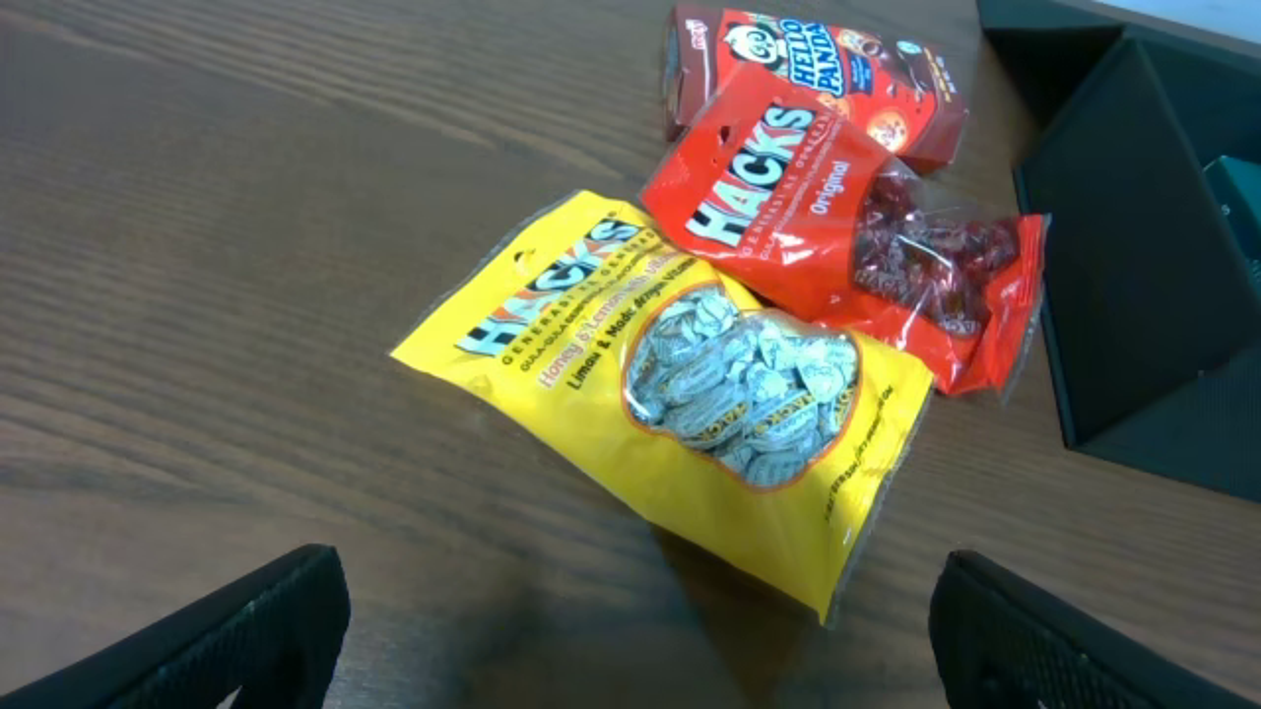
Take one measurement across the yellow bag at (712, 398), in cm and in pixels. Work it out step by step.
Actual size ≈ 16.0 cm
Edge pixels: (484, 264), (880, 497)
Size in pixels = √((880 − 484)² + (497 − 264)²) = 459 px
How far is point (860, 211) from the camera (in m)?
0.242
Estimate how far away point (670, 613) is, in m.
0.191
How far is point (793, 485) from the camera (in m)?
0.183
